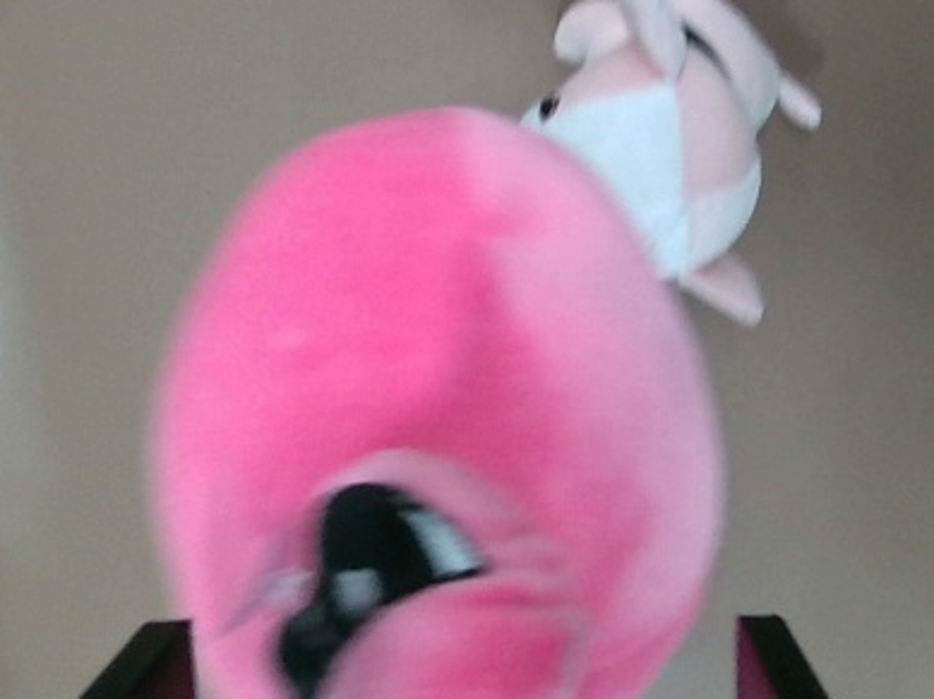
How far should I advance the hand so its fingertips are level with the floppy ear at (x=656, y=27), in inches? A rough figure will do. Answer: That'd be 9 inches.
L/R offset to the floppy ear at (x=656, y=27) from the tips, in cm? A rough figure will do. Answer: I'd say 7 centimeters right.
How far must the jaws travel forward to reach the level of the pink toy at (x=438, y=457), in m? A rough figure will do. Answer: 0.02 meters or so.
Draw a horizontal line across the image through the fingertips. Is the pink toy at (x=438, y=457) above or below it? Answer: In the image, the pink toy at (x=438, y=457) is above the fingertips.
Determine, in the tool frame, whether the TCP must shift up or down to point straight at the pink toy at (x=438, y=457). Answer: You'd move up.
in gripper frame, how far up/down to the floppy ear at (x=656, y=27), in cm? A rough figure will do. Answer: The gripper should go 14 centimeters up.
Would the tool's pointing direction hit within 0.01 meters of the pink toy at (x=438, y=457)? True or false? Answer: false
